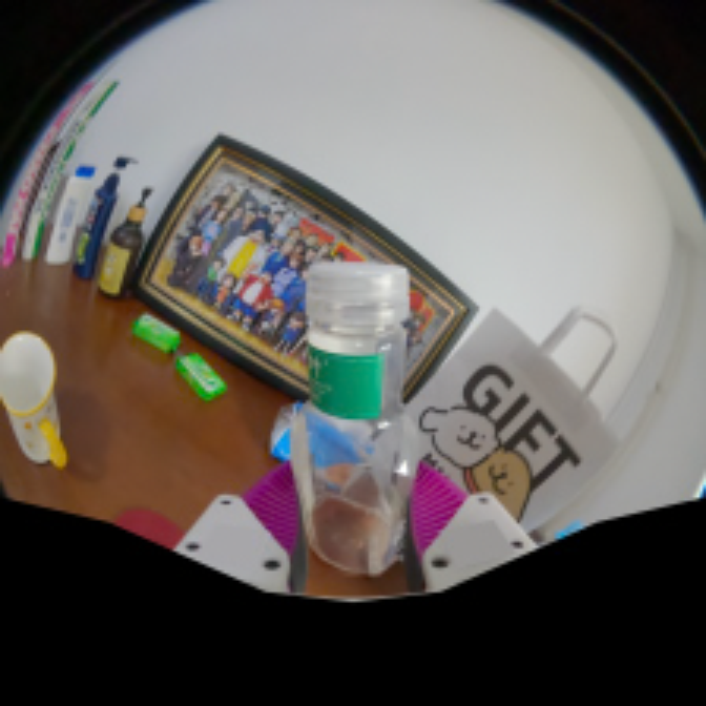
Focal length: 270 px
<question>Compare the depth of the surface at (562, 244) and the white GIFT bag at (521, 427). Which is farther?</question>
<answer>The surface at (562, 244)</answer>
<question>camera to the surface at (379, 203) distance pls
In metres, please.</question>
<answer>0.465 m</answer>
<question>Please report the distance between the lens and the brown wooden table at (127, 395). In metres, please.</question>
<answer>0.253 m</answer>
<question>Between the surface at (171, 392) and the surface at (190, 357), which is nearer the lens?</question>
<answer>The surface at (171, 392)</answer>
